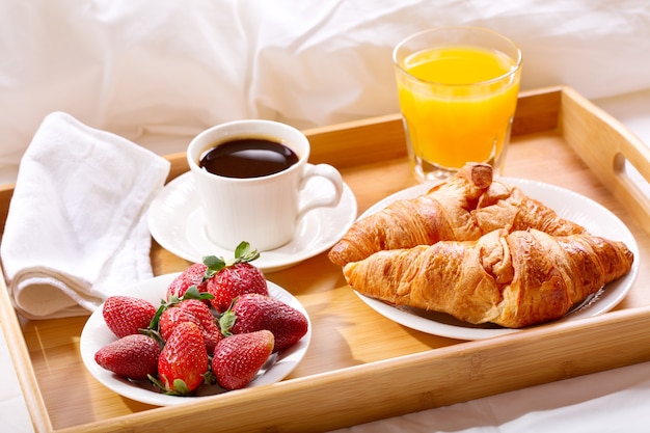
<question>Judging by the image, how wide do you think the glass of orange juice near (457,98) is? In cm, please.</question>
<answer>around 9.0 cm</answer>
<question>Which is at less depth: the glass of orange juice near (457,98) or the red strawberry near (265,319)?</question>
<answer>the red strawberry</answer>
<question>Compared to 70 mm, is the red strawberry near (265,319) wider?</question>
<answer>no</answer>
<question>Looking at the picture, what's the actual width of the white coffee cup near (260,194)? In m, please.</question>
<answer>around 0.089 m</answer>
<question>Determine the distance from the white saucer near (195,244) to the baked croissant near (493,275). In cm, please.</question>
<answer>around 22.3 cm</answer>
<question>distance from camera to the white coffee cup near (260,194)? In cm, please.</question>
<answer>around 88.6 cm</answer>
